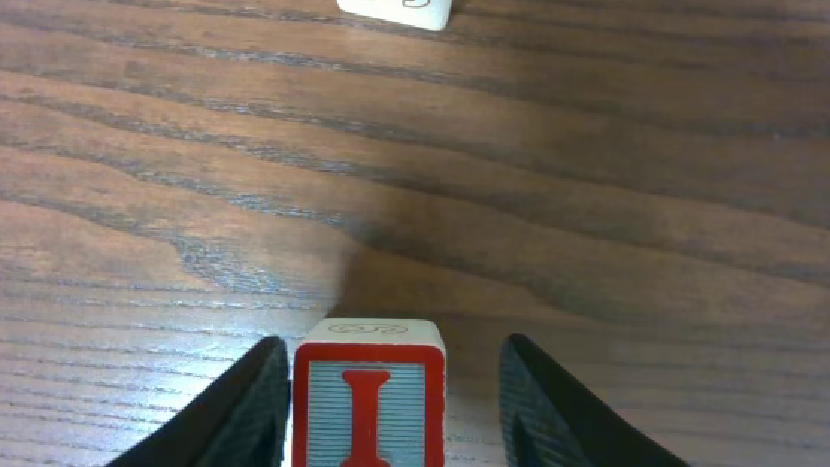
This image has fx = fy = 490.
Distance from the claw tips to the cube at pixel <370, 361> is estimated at 0.3 inches.
